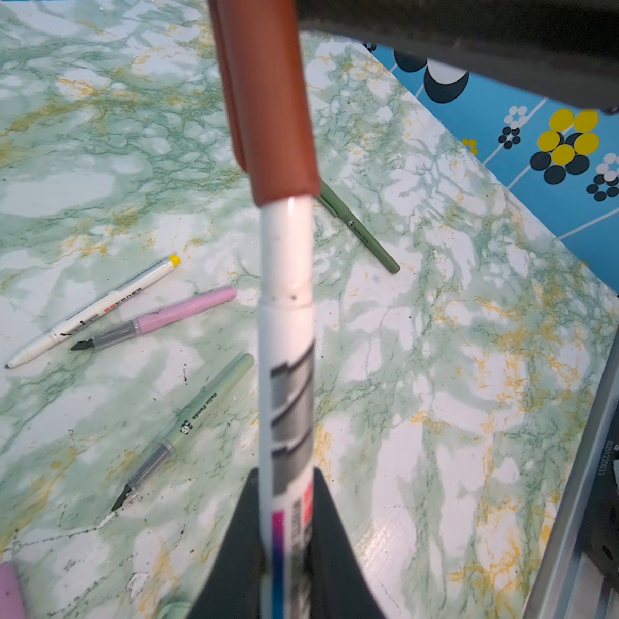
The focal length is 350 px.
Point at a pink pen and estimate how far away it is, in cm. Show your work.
Pixel: (181, 310)
Edges: (76, 350), (236, 289)
Size in the image = √((236 − 76)² + (350 − 289)²) = 171 px
Actual size ≈ 12.0 cm
Distance from the camera = focal length × actual size / size in the image = 350 × 12.0 / 171 = 24.6 cm
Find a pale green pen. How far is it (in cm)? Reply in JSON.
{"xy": [212, 396], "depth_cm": 24.2}
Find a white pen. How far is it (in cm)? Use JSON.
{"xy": [160, 269], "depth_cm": 27.2}
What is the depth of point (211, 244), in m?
0.308
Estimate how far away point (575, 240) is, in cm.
53.8
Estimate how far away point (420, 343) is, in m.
0.333
